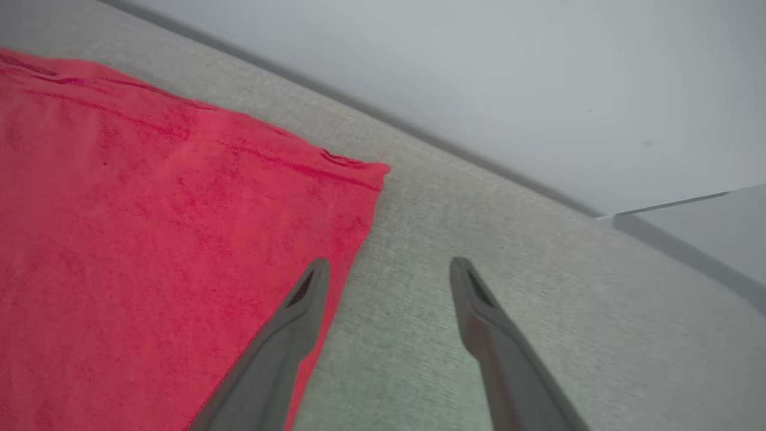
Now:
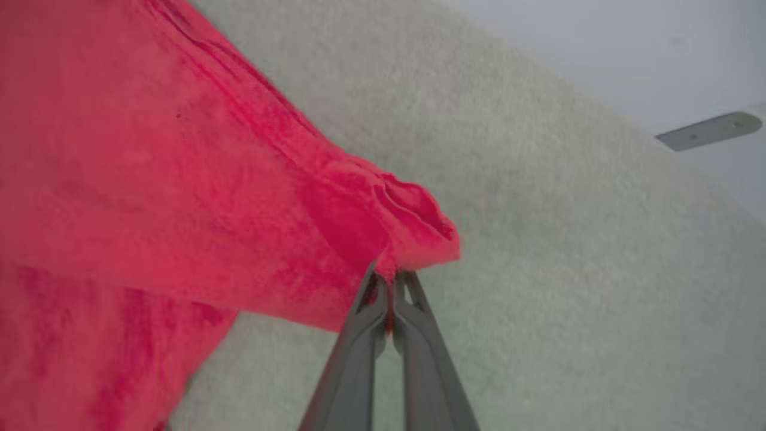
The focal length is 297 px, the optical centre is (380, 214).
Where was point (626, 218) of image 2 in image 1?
[623, 336]
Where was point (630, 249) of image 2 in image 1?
[631, 367]
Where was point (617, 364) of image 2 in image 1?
out of view
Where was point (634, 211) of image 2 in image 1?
[630, 327]
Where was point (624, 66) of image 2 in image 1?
[598, 161]
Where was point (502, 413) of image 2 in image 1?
out of view
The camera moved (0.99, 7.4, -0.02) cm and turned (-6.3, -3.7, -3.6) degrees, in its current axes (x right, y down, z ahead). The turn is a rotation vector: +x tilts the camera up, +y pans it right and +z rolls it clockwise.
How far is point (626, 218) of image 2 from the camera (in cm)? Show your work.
In image 1: (623, 336)
Lens distortion: too large to triangulate
Estimated depth ≈ 20.5 cm
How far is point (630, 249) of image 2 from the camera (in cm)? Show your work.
In image 1: (631, 367)
Lens distortion: too large to triangulate
Estimated depth ≈ 20.4 cm
